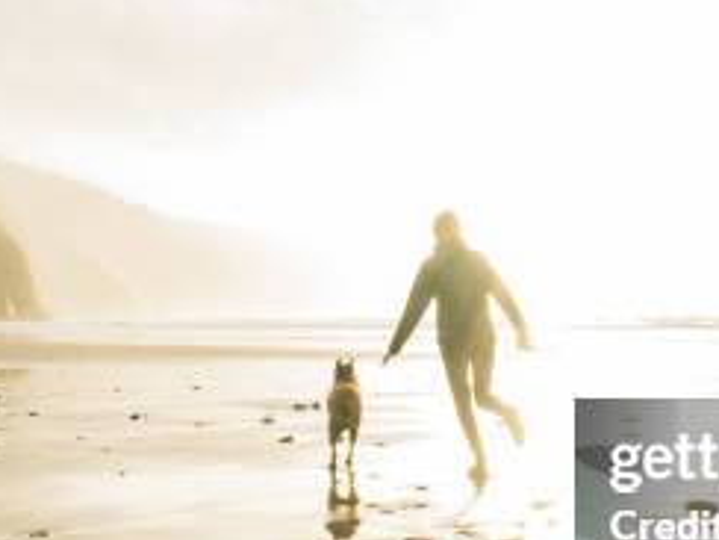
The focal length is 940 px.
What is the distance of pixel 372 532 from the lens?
9040 mm

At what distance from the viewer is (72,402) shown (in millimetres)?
22183

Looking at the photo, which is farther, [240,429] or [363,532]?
[240,429]

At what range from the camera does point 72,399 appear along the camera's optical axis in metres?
22.9

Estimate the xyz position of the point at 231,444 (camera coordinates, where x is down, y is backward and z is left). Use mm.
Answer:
(2855, -15369, 2064)

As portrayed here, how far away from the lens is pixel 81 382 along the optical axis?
91.5ft

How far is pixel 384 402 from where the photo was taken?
22.8 m

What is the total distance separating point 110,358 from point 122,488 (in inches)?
1125

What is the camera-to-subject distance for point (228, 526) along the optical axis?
9.39 m

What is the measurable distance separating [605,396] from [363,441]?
25.9 ft

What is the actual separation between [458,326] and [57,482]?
5.56 m

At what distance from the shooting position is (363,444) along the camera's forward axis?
51.8 ft

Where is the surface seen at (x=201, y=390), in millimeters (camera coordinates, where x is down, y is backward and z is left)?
(3256, -25213, 4160)

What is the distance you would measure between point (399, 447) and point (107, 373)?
18251 mm

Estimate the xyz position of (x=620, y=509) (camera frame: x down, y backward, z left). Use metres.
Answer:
(2.58, -9.88, -2.82)

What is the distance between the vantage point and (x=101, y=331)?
71794mm

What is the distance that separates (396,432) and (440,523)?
8.00 m

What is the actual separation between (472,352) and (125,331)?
6200 cm

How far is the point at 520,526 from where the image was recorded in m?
9.17
